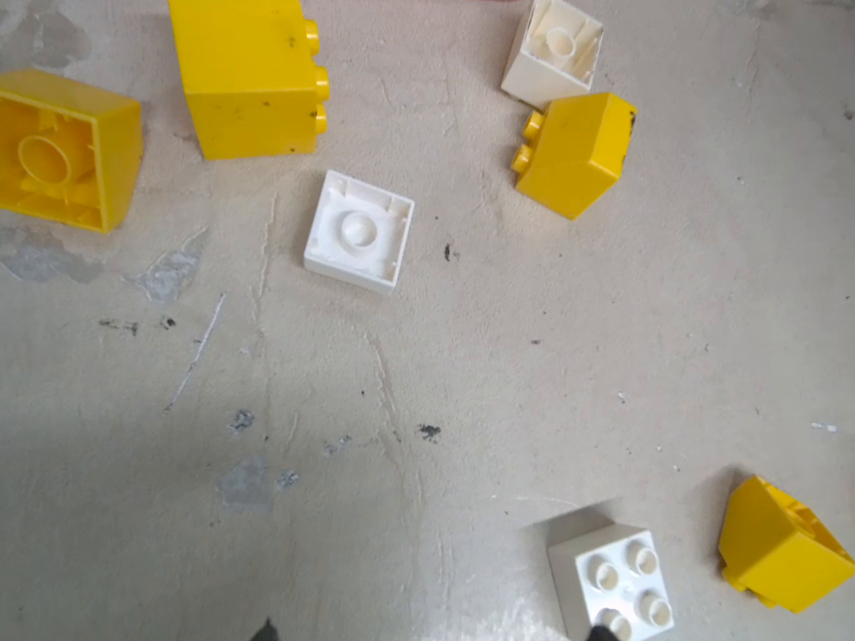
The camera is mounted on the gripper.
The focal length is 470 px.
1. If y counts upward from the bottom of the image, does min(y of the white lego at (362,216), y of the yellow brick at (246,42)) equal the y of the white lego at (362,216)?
Yes.
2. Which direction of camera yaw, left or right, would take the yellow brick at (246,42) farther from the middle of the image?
Right.
